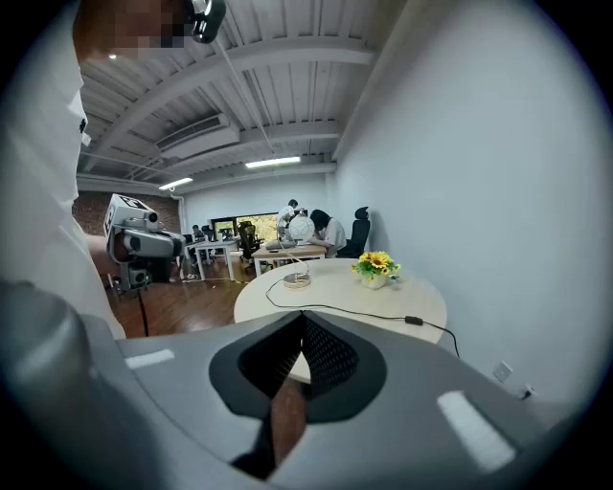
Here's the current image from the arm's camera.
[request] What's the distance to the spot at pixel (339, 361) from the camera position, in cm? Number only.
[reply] 6.1
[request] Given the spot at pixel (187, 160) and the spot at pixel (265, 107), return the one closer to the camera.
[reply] spot at pixel (265, 107)
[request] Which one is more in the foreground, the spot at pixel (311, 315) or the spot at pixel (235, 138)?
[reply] spot at pixel (311, 315)
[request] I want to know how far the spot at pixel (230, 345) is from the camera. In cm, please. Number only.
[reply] 5.4
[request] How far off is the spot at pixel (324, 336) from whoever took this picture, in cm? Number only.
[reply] 7.5
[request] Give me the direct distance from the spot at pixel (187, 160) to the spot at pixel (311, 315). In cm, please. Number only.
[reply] 390.3
